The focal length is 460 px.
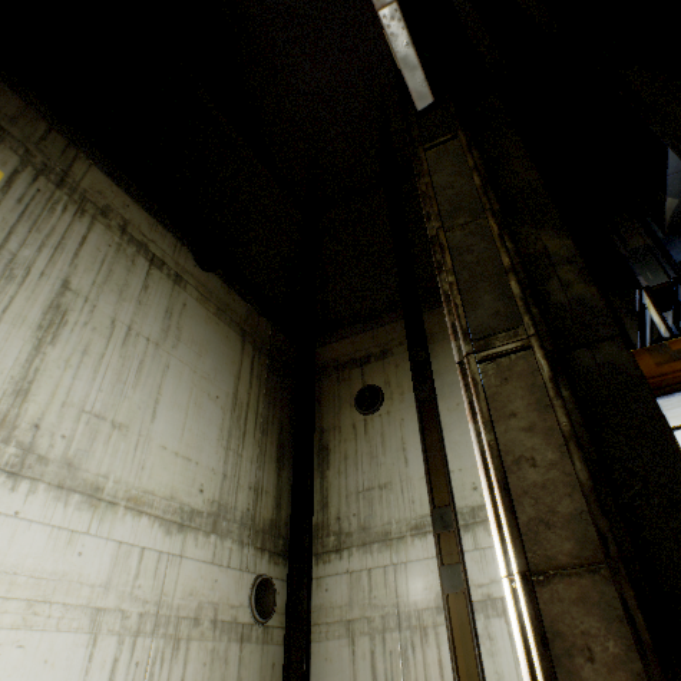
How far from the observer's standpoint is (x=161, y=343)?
358 inches

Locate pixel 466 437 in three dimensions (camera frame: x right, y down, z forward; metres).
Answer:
(2.84, 2.13, 10.20)

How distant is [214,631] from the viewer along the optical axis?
8359 millimetres

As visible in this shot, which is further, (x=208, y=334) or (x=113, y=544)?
(x=208, y=334)

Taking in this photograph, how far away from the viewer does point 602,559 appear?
2.55m

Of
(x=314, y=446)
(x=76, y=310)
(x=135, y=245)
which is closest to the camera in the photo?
(x=76, y=310)

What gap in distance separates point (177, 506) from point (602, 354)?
24.3ft

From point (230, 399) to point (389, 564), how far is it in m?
4.79

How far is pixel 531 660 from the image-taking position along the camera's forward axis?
2.52 metres

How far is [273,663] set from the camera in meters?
9.38

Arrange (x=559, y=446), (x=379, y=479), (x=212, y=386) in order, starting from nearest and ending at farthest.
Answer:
(x=559, y=446) < (x=212, y=386) < (x=379, y=479)

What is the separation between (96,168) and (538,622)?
32.0 feet

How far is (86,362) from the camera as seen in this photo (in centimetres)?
758

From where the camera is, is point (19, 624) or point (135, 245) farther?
point (135, 245)

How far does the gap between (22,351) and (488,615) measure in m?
8.63

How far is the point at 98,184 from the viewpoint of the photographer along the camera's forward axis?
8773 mm

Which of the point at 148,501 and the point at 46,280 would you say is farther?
the point at 148,501

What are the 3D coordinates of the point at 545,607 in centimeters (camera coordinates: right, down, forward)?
(115, 147, 258)

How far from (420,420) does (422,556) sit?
2791mm

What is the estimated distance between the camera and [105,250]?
8.50 meters

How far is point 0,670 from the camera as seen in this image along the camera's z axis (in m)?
5.66

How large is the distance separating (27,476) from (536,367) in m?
6.43

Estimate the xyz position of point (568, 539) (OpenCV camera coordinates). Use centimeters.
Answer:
(134, 115, 267)
